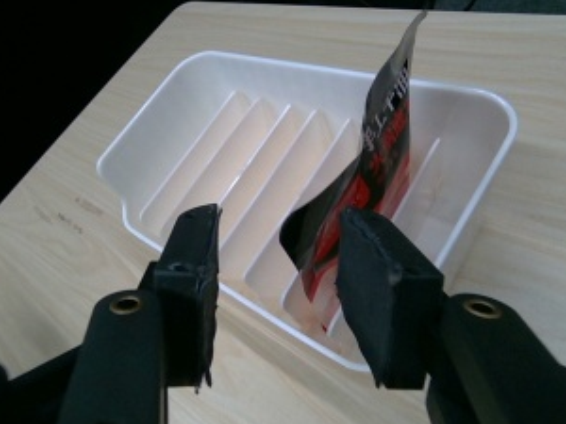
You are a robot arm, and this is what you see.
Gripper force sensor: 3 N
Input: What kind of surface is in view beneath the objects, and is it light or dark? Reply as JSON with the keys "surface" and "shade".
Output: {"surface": "wood-grain tabletop", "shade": "light"}
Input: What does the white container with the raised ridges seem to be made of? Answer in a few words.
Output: White plastic
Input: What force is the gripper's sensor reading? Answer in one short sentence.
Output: The gripper force sensor reads 3 N.
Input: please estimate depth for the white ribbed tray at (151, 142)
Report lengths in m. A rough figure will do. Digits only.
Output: 0.30
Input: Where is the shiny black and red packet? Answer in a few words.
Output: In the white tray
